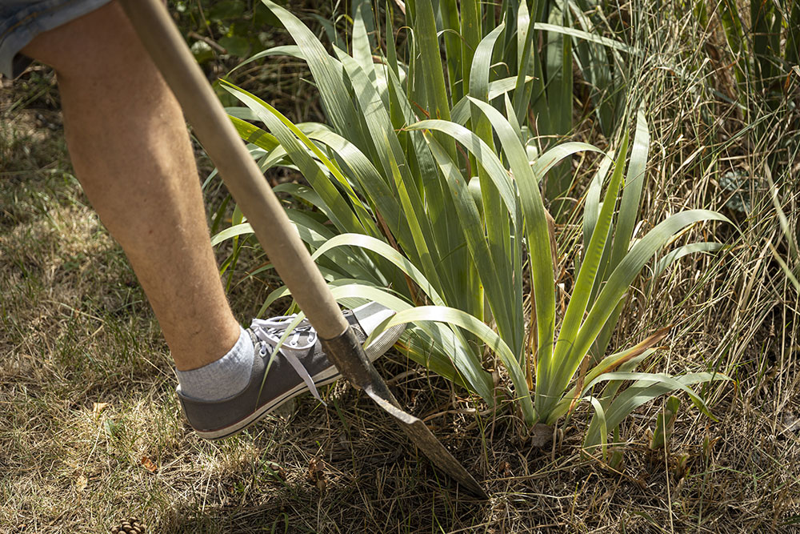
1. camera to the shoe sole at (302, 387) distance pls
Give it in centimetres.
113.7 centimetres
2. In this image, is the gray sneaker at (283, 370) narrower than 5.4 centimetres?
nope
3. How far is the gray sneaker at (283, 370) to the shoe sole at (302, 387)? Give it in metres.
0.031 metres
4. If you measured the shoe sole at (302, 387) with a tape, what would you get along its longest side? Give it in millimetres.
262 millimetres
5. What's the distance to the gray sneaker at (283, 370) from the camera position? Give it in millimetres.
1127 millimetres
